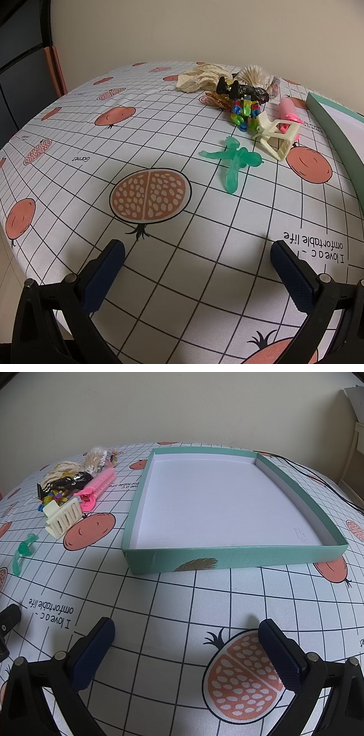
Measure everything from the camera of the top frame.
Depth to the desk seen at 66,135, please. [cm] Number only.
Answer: 24.2
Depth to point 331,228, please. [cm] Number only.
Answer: 10.6
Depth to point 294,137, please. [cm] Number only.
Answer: 14.7
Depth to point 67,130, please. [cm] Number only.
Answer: 25.3
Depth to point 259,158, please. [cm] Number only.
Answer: 15.7
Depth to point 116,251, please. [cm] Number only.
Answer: 9.5
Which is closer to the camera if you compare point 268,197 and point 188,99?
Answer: point 268,197
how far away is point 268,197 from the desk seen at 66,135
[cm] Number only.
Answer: 31.3
